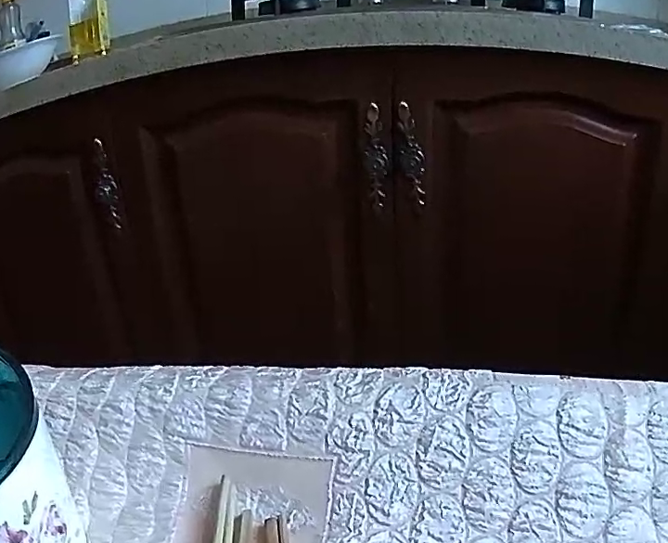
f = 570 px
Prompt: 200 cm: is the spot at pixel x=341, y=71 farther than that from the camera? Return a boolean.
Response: False

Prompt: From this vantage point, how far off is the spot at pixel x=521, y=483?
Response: 29.0 cm.

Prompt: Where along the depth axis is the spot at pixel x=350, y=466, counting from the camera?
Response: 31.6 cm.

